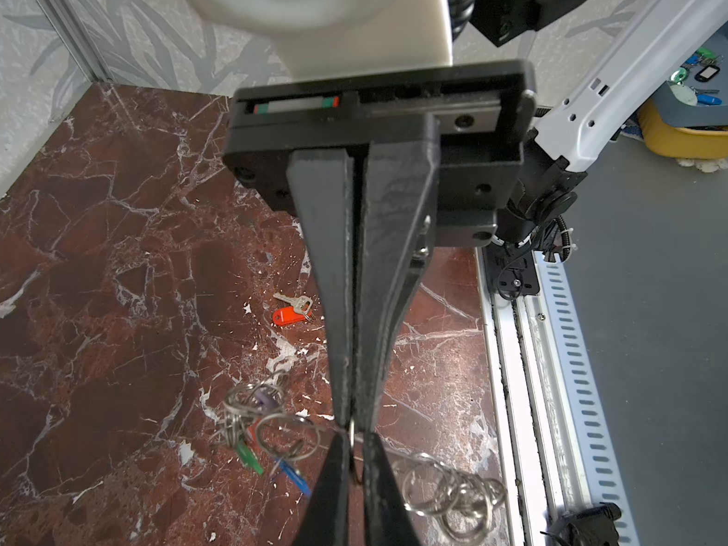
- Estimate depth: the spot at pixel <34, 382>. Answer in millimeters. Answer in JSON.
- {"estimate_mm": 339}
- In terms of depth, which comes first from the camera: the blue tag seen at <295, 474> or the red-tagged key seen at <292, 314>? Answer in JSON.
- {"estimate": "blue tag"}
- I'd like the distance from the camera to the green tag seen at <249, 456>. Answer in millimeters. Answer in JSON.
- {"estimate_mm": 319}
